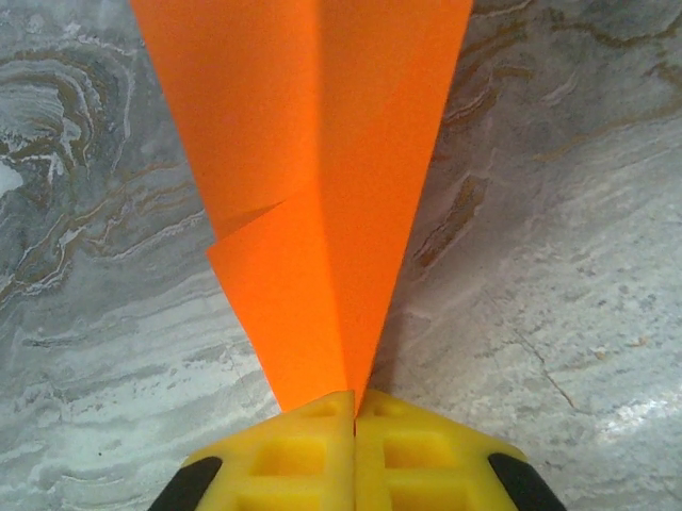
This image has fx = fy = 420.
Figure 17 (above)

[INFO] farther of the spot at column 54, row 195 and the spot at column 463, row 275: spot at column 54, row 195
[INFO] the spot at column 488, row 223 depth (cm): 10
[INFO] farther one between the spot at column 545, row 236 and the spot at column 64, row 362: spot at column 64, row 362
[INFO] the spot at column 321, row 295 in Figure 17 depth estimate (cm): 9
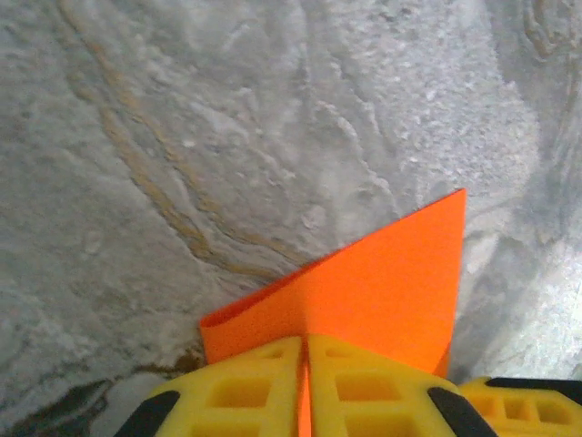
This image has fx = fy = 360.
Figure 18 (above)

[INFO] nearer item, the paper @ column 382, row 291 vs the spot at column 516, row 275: paper @ column 382, row 291
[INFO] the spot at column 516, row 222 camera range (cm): 16
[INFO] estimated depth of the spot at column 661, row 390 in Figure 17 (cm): 9
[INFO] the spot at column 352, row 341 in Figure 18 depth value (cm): 10
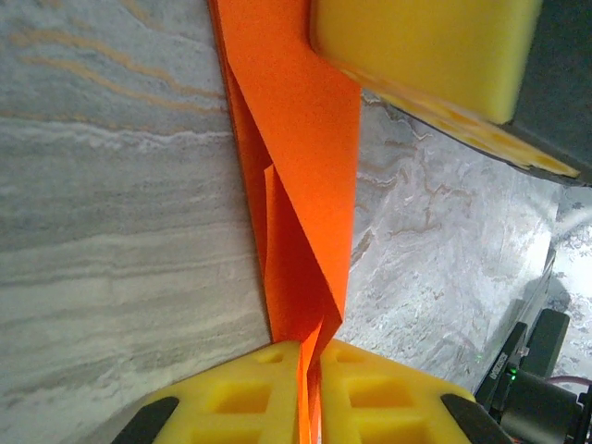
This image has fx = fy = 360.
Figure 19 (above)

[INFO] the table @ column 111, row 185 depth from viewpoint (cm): 5
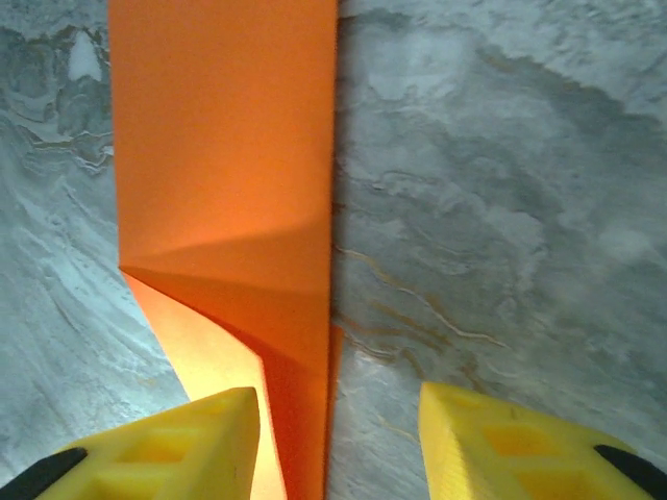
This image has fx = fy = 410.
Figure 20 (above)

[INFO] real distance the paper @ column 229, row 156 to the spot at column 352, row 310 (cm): 6
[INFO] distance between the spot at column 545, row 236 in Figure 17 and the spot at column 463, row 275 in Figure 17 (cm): 2
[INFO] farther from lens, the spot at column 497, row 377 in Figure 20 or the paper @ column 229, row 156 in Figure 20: paper @ column 229, row 156 in Figure 20
